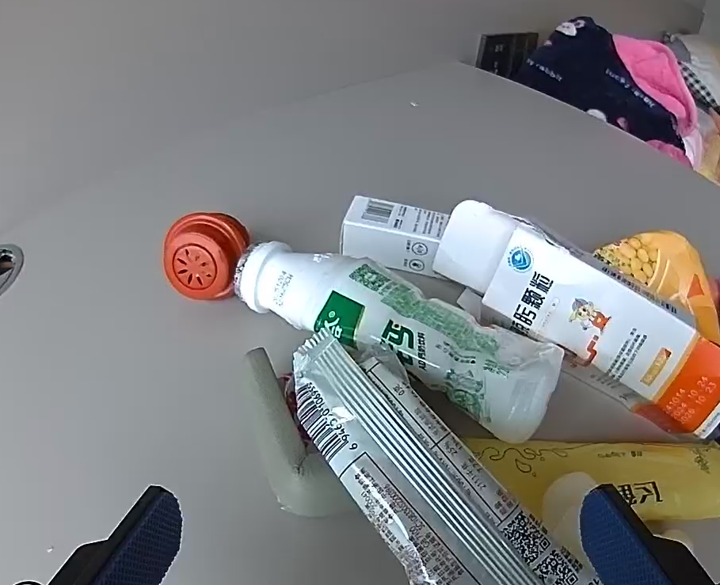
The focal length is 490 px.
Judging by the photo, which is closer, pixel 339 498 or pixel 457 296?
pixel 339 498

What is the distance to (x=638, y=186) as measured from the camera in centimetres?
38.7

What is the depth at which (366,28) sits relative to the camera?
1.472 ft

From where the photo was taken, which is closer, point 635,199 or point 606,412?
point 606,412

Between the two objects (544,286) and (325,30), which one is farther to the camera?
(325,30)

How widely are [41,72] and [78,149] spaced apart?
0.069 m

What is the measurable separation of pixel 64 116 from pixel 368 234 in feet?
0.754

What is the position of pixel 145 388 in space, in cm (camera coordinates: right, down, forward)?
(-9.6, 4.0, 20.0)

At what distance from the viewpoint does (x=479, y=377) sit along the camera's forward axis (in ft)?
0.544

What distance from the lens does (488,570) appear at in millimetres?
108

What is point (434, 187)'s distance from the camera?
1.104ft

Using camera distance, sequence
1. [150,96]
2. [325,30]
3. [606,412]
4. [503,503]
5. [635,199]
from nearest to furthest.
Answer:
[503,503]
[606,412]
[150,96]
[635,199]
[325,30]

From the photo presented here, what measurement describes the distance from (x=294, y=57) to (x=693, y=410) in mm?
407

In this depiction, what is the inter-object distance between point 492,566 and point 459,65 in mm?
613

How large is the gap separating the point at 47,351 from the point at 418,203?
0.239 m

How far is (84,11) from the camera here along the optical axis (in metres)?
0.244

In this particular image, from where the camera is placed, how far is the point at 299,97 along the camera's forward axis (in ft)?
1.443

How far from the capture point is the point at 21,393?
0.628 feet

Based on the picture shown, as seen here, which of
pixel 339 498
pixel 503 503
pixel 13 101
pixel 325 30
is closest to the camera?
pixel 503 503

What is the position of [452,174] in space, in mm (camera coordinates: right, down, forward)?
(68, -89, 354)

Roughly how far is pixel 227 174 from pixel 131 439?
0.689 feet

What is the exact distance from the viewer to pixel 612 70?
0.587 metres

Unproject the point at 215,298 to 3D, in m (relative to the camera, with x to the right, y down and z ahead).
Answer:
(-0.071, 0.002, 0.237)
